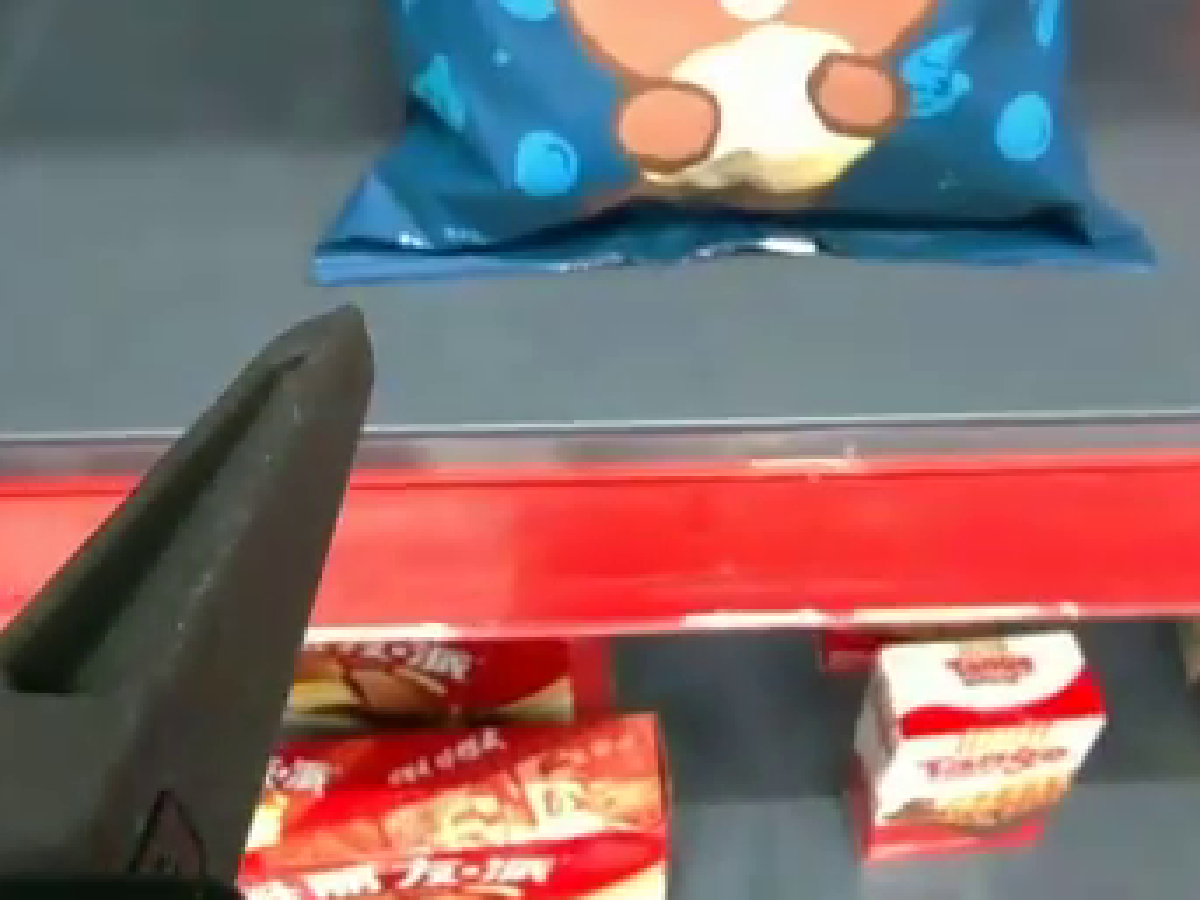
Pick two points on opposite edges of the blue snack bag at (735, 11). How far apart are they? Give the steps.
Actual size ≈ 15.7 cm
Edge pixels: (394, 19), (1062, 4)
Apparent size = √((1062 − 394)² + (19 − 4)²) = 668 px
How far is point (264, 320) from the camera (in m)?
0.270
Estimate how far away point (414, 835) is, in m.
0.489
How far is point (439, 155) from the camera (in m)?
0.269
